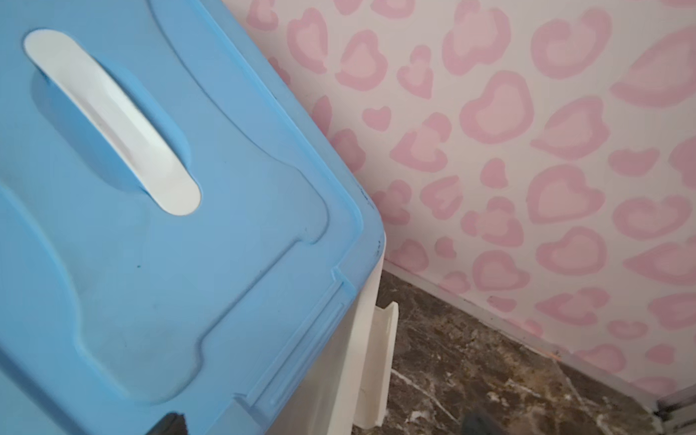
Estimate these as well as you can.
closest to cam between the surface at <287, 118> and the surface at <32, 413>?
surface at <32, 413>
Measure how far the surface at <446, 415> and the surface at <185, 186> are from each other. Answer in mm. No need to be exact. Just the number.
364
How far does the surface at <446, 415> lie from the point of view of this shot? Answer in mm. No need to be exact. Just the number.
383
Estimate how far from the lens the surface at <103, 80> is. Answer in mm. No need to be exact. Just the number.
178
Measure how far the surface at <523, 360> and the surface at <32, 413> are from each other. Answer in mm. No need to be exact. Just the number.
509
Find the distance between the surface at <639, 310> and the camera. Answer in mm. No need to be exact. Just the number.
442
I want to know how far the surface at <523, 360> is from the camera. Answer in mm. No need to be exact. Just the number.
462
